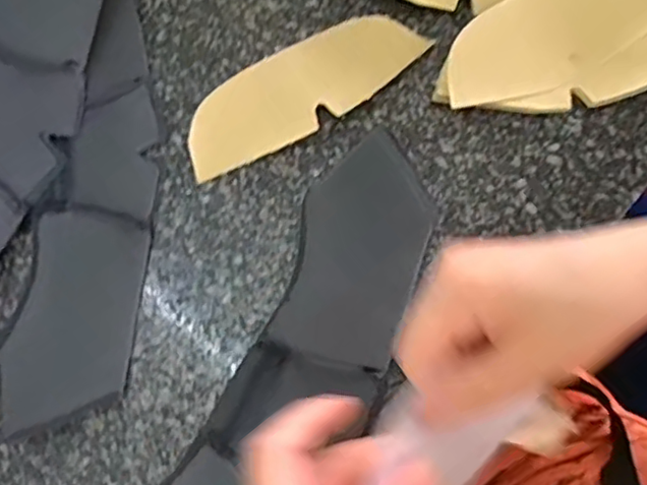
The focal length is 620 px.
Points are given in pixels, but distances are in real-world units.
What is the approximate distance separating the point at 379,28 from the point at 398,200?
0.120 meters

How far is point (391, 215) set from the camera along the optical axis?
1.219 feet

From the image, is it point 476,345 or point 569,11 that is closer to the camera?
point 476,345

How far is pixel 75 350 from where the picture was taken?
0.360 meters

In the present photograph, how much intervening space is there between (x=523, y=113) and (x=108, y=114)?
0.260 m

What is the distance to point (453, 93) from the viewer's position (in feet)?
1.276

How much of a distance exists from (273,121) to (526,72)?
0.158 metres

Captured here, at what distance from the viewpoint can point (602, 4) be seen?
0.395 m

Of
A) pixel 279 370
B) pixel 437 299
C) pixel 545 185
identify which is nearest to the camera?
pixel 437 299

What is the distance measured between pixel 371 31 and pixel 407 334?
0.227 m

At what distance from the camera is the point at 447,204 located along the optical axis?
385 millimetres

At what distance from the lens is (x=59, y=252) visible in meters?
0.376

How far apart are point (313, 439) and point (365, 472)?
0.036m

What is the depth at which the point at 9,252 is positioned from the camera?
1.229ft

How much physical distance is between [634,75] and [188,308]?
0.306 meters

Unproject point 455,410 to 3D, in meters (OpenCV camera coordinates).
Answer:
(0.058, 0.074, 0.270)

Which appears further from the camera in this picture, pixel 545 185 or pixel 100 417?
pixel 545 185

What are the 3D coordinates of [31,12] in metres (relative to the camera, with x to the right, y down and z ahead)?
(-0.169, -0.132, 0.367)

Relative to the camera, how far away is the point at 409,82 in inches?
16.02

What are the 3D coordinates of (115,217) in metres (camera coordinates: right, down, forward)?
(-0.127, -0.015, 0.377)

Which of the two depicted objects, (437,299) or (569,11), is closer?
(437,299)

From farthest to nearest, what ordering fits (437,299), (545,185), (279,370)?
(545,185) → (279,370) → (437,299)

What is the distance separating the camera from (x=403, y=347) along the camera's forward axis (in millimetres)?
271
